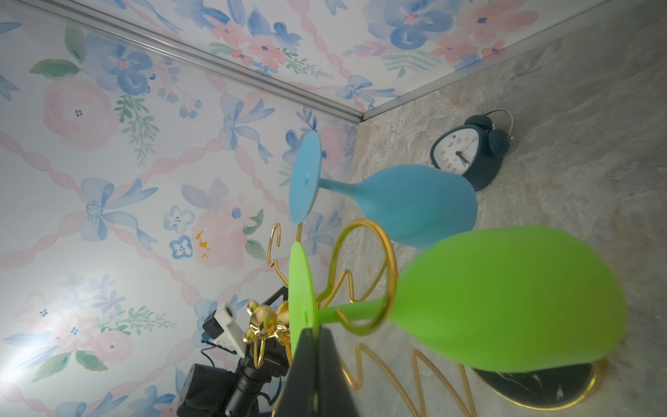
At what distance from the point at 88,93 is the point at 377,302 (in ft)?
2.54

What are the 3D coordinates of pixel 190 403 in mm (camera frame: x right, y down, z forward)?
(-198, 291, 372)

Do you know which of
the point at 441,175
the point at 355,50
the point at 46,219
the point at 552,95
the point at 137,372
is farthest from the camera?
the point at 137,372

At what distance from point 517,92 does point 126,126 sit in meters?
0.80

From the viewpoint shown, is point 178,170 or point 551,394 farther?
point 178,170

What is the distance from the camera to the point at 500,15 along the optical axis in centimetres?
32.9

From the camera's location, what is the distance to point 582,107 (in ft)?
0.89

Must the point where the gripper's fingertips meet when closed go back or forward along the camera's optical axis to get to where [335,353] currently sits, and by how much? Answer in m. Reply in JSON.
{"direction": "back", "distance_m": 0.017}

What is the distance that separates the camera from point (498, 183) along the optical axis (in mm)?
341

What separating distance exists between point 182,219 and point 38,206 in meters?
0.29

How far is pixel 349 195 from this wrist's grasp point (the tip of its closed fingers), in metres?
0.14

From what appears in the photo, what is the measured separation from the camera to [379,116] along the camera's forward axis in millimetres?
656

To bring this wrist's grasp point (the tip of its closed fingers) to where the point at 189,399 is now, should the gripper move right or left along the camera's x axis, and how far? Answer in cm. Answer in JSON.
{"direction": "left", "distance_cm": 19.8}

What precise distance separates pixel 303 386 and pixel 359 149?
71.8 cm

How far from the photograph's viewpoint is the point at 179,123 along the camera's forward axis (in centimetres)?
62.3

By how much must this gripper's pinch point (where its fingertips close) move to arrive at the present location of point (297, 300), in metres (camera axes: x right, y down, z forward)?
(-0.008, -0.007, 0.025)

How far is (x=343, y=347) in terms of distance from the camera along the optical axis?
0.64m

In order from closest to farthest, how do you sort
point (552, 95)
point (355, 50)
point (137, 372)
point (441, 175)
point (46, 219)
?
point (441, 175) → point (552, 95) → point (355, 50) → point (46, 219) → point (137, 372)

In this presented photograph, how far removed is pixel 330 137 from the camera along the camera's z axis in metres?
0.78

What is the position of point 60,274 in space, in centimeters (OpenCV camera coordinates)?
(-60.3, 14.7, 55.2)

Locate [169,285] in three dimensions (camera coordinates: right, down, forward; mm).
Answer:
(-399, 196, 641)

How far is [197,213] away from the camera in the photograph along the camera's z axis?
0.65 m

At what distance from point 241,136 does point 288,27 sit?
309mm

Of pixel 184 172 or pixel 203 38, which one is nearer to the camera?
pixel 203 38

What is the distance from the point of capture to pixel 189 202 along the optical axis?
2.111ft

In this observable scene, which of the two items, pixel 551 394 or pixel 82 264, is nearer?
pixel 551 394

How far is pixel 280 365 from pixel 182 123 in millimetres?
595
